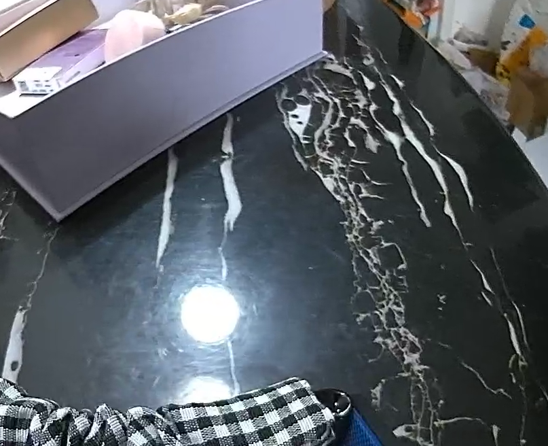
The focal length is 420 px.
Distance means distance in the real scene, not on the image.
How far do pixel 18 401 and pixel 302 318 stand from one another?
0.319 ft

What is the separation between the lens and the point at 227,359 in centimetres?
13.4

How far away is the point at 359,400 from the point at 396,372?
3.5 centimetres

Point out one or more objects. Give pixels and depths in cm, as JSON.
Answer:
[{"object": "black-and-white checked scrunchie", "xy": [147, 443], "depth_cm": 7.4}]

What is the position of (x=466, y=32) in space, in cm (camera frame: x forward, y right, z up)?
(181.1, 102.2, 96.0)

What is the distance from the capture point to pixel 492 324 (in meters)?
0.146

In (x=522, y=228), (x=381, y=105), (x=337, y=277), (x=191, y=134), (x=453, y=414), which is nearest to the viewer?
(x=453, y=414)

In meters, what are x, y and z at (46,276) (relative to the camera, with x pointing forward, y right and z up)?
(0.155, -0.094, -0.021)

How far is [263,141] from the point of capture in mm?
216

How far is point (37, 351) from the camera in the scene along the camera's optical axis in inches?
5.17

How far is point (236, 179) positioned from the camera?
19.5 cm

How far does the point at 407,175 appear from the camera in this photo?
0.201 m

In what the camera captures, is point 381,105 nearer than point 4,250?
No

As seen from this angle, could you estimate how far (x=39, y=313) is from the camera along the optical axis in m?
0.143

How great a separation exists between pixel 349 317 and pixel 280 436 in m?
0.071

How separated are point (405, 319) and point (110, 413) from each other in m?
0.108

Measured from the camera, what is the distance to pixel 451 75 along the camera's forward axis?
28.7cm

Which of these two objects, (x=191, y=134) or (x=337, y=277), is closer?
(x=337, y=277)
